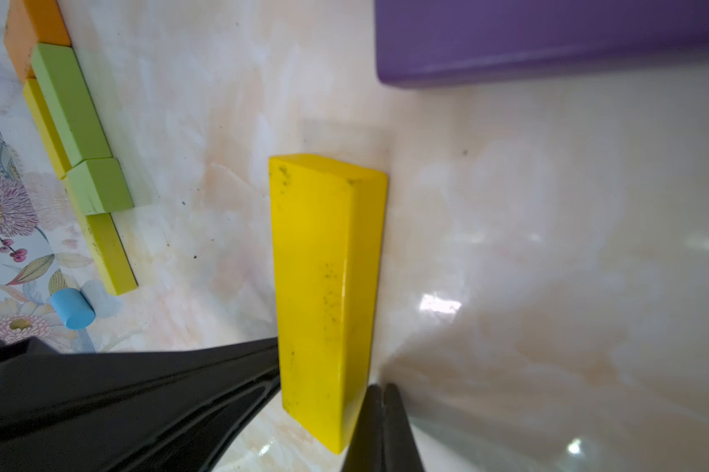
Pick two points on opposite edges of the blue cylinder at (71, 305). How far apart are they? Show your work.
Physical size ~ 6.0 cm
Edge pixels: (61, 289), (85, 327)
Apparent size = sqrt((85 - 61)**2 + (327 - 289)**2) = 45 px
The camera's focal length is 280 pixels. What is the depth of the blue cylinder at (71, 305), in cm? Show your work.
Depth = focal length * physical size / apparent size = 280 * 6.0 / 45 = 37.3 cm
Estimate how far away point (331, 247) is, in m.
0.07
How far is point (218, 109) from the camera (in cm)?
10.6
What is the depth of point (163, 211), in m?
0.16
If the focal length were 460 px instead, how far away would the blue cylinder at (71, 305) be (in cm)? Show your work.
Depth = focal length * physical size / apparent size = 460 * 6.0 / 45 = 61.3 cm
